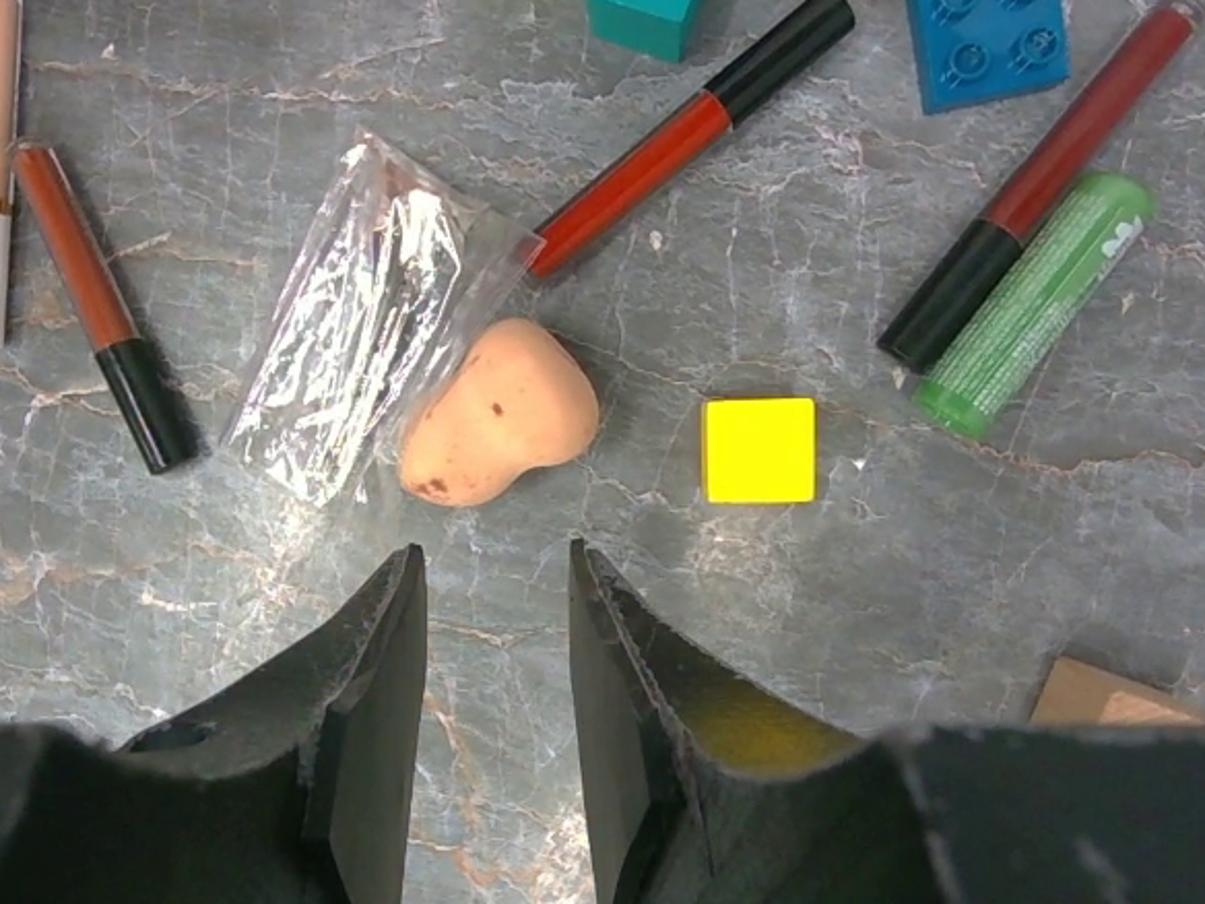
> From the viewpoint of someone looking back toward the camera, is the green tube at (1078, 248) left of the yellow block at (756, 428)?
yes
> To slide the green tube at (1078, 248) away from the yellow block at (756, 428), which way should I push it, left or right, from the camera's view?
right
